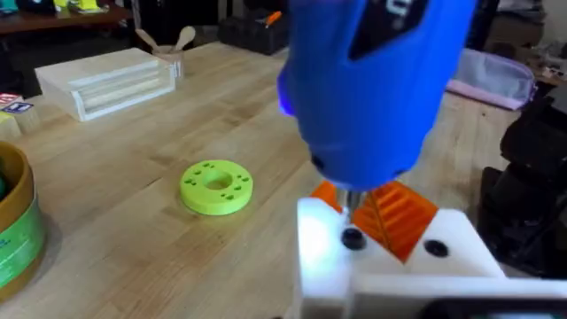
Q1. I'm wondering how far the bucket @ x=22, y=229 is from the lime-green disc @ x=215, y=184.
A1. 20.1 centimetres

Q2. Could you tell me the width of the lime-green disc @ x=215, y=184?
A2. 8.7 centimetres, roughly.

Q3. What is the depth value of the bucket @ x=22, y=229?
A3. That's 27.0 centimetres.

